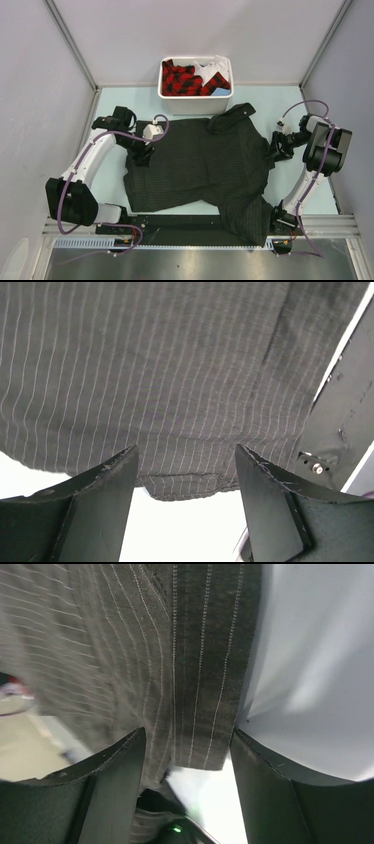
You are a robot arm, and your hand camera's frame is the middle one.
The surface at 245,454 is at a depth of 126mm.
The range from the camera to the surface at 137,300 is 231mm.
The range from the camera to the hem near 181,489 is 307mm.
